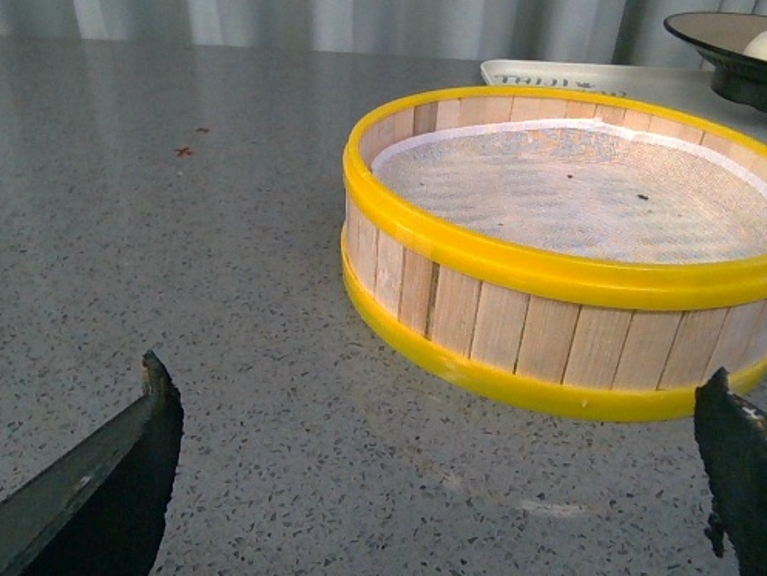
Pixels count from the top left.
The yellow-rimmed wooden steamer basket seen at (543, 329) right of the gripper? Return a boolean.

True

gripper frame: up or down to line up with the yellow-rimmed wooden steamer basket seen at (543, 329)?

Down.

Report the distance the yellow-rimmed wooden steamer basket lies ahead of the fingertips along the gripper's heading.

0.100 m.

